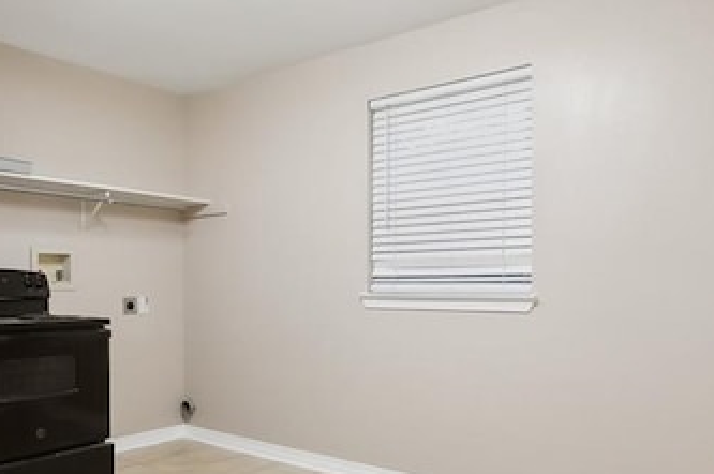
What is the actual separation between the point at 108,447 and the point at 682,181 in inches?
108

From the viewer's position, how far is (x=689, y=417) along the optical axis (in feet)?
8.57

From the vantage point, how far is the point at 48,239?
11.1 ft

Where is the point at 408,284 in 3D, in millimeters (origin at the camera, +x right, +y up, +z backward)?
(248, -257, -3358)

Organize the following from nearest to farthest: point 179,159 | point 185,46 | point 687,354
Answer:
point 687,354
point 185,46
point 179,159

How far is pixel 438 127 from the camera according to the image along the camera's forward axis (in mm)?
3338

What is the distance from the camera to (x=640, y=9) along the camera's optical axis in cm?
282

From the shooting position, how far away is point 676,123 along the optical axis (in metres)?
2.71

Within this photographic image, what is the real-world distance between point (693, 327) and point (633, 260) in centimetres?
33

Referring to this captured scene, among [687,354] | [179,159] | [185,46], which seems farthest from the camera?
[179,159]

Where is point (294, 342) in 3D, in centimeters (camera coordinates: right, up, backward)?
(-39, -63, -369)

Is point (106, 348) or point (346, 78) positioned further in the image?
point (346, 78)

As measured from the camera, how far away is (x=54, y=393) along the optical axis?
2.64 m

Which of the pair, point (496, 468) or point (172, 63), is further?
point (172, 63)

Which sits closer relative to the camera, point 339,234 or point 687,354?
point 687,354

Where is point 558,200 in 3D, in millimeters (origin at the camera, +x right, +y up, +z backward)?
(858, 148, -2942)

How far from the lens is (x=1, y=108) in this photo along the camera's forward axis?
10.5ft

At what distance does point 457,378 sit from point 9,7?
278cm

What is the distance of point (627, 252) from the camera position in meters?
2.78

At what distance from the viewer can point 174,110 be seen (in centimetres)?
427

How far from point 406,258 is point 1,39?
2.46 meters

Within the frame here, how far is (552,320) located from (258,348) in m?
1.76

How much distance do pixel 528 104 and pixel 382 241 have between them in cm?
97
